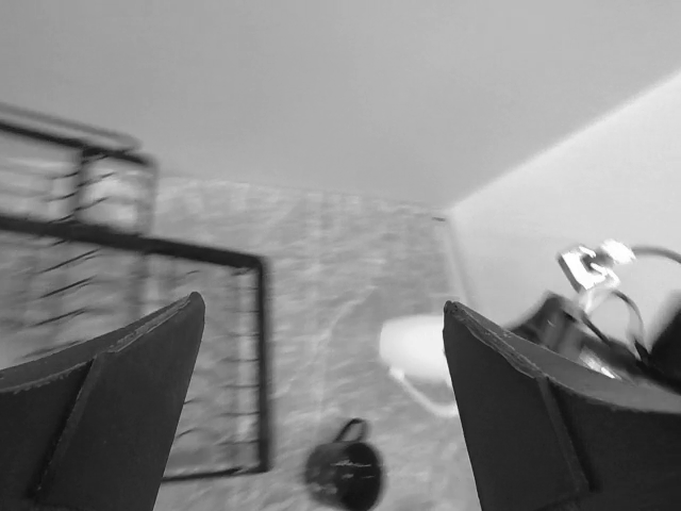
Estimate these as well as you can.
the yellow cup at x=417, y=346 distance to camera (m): 0.446
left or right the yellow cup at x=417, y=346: right
